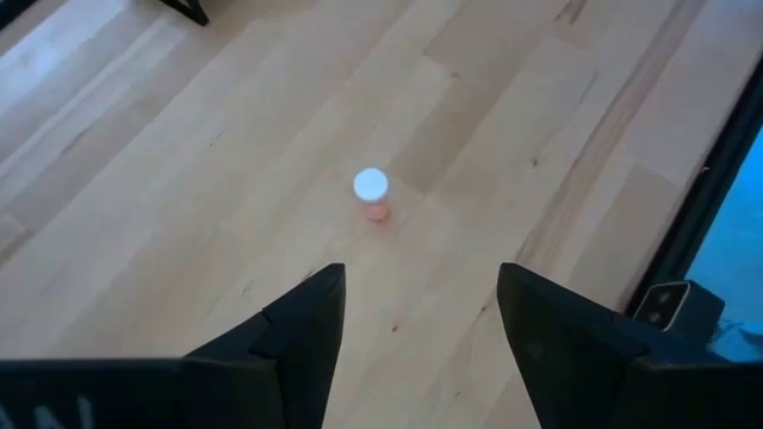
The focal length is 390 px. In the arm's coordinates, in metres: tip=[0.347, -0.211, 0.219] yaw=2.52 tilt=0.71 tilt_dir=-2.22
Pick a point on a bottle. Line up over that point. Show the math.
Bottle: at (372, 196)
Spot straight below the gripper: (393, 338)
Gap right in the image ≈ -0.016 m
Gap up in the image ≈ 0.100 m
Image right, in the arm's axes = (cos(yaw), sin(yaw)) = (cos(2.52), sin(2.52)) = (-0.813, 0.582)
Image up, in the arm's axes = (-sin(yaw), cos(yaw)) = (-0.582, -0.813)
Move = gap right · image right + gap up · image up = -0.016 · (-0.813, 0.582) + 0.100 · (-0.582, -0.813) = (-0.045, -0.091) m
Target = tip + move = (0.347, -0.211) + (-0.045, -0.091) = (0.302, -0.302) m
Distance to move = √((-0.045)² + (-0.091)²) = 0.102 m
Lined up before the move (within 0.02 m)? 0.102 ≥ 0.02, so no
